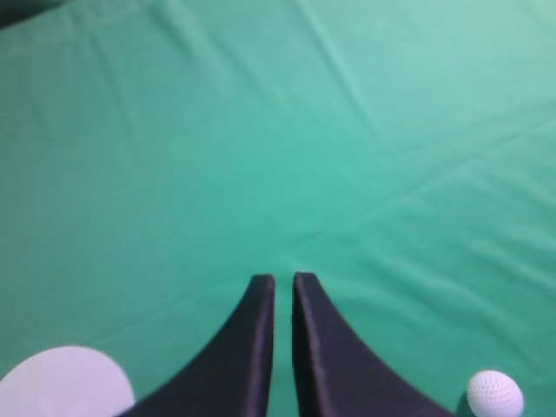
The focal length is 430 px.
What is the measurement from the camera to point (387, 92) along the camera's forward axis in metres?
0.448

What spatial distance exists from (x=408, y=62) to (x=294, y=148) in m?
0.157

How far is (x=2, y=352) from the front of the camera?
14.52 inches

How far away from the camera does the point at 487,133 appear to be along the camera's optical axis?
43.0cm

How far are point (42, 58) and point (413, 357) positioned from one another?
0.477 meters

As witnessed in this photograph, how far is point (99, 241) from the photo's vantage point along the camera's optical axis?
40.1cm

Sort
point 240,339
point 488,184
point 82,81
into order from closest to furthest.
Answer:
point 240,339 → point 488,184 → point 82,81

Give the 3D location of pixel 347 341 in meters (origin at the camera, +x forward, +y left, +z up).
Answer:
(0.083, -0.013, -0.029)

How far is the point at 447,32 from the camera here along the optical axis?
1.544 feet

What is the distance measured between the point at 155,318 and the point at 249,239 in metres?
0.108

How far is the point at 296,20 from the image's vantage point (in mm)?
479

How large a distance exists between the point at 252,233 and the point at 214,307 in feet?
0.246

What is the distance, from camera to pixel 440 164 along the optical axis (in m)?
0.421

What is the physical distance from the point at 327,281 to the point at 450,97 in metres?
0.231

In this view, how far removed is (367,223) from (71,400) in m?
0.293

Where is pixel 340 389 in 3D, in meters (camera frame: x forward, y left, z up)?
(0.067, -0.010, -0.031)

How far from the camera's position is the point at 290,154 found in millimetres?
427

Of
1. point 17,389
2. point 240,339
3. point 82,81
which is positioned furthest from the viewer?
point 82,81

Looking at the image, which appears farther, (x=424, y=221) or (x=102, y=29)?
(x=102, y=29)

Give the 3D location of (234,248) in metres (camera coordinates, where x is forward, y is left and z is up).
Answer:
(0.397, 0.040, -0.051)

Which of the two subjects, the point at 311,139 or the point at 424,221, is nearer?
the point at 424,221

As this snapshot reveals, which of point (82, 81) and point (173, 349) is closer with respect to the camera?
point (173, 349)

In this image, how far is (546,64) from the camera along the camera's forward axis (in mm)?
455
